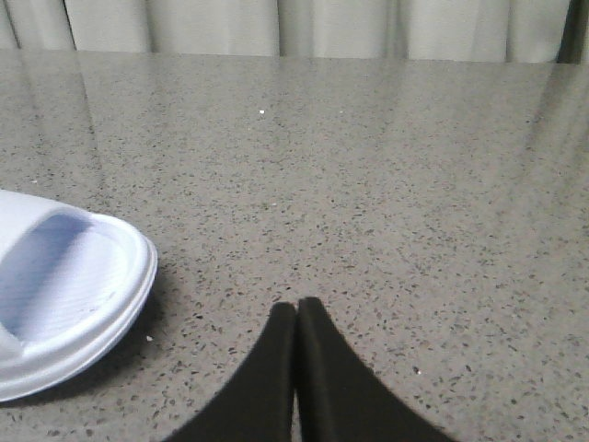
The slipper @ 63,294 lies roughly 11.6 centimetres from the fingertips.
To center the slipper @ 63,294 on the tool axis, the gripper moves 9.5 centimetres to the left and 2.5 centimetres down.
